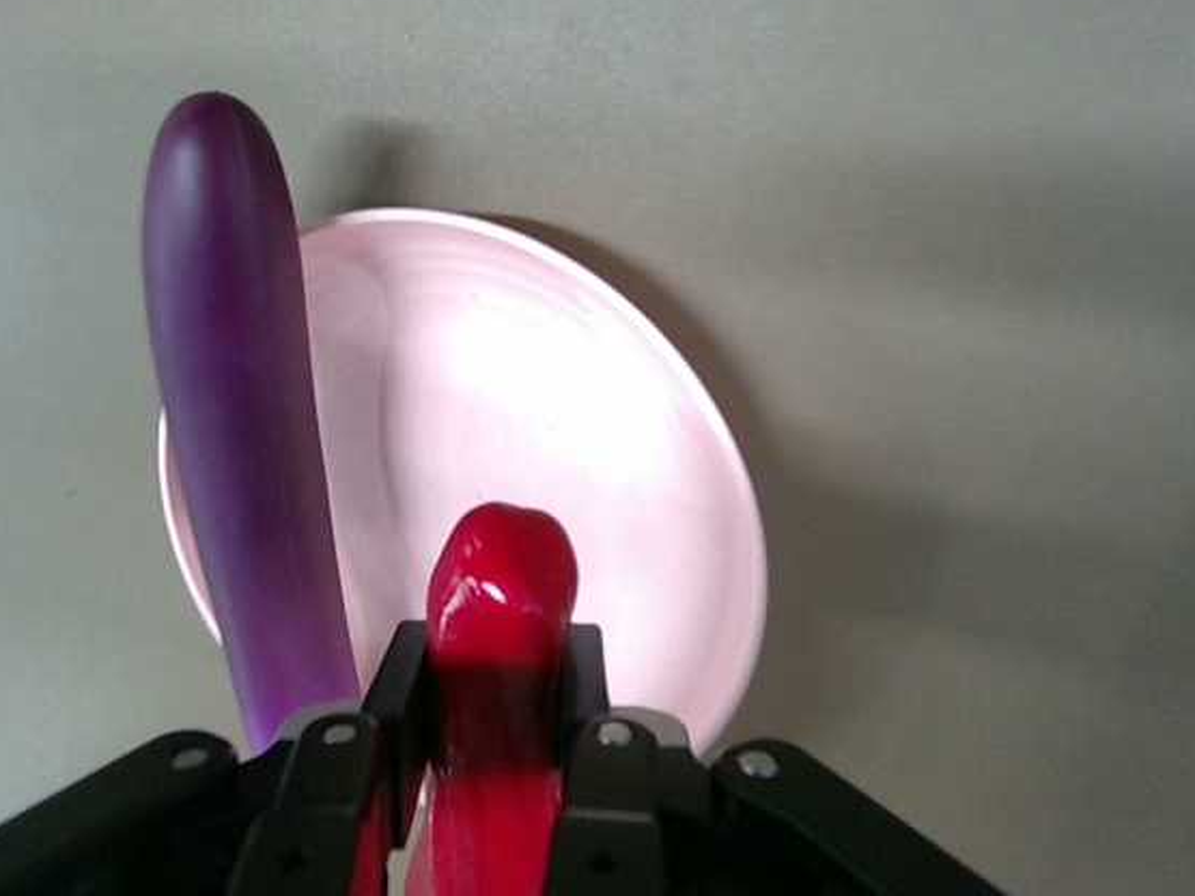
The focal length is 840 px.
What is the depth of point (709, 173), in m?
0.22
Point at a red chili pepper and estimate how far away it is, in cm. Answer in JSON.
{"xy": [498, 604], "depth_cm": 13.2}
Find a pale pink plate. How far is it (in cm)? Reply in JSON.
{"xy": [563, 425], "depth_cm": 24.9}
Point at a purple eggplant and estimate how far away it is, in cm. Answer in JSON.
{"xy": [242, 442], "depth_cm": 21.5}
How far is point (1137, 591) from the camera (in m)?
0.21
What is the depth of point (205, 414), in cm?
21.1
